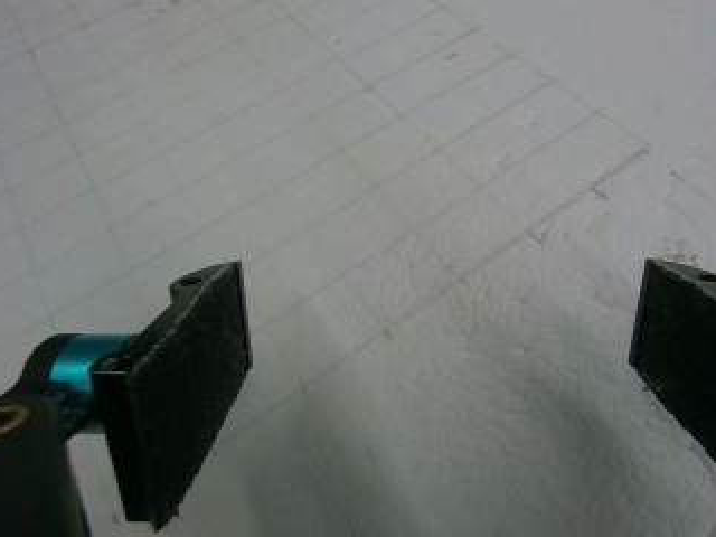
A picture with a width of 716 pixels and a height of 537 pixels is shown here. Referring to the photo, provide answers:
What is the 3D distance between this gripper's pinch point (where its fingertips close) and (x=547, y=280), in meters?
0.033

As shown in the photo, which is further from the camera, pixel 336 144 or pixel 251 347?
pixel 336 144

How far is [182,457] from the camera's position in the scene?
0.073 metres

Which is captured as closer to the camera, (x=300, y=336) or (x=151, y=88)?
(x=300, y=336)

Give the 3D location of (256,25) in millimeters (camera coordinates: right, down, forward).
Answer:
(-41, -98, 197)

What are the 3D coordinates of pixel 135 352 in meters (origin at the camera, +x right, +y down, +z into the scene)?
(-0.029, 0.011, 0.066)

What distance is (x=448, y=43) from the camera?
174mm

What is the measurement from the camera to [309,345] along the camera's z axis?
121mm

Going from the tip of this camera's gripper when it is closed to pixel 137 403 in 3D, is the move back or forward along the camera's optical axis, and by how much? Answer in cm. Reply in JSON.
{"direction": "back", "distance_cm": 4.9}

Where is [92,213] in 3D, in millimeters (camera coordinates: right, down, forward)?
(-82, -17, 156)

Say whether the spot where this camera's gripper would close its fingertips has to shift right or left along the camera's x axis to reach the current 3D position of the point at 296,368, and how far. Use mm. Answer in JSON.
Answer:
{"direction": "left", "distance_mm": 31}

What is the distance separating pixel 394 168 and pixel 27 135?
0.442 ft

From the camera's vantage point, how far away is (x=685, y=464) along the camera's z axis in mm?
94

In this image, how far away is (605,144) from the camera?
13.9 cm

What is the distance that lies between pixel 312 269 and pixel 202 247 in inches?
1.35

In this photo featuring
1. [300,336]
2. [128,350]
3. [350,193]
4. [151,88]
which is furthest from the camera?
[151,88]

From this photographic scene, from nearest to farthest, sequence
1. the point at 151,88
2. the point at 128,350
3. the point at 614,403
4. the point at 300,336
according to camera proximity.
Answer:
the point at 128,350 → the point at 614,403 → the point at 300,336 → the point at 151,88

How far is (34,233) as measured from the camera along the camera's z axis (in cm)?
15.5

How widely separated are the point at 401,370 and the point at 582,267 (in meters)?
0.053

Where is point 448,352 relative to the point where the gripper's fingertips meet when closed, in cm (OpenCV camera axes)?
(0.6, 1.3, 0.3)

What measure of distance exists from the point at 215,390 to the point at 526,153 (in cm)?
10.9

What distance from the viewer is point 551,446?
0.100 metres

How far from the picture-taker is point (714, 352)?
0.071 m

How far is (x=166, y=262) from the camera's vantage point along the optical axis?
0.141 meters

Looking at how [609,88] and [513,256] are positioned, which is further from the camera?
[609,88]

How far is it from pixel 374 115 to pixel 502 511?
12.1 cm
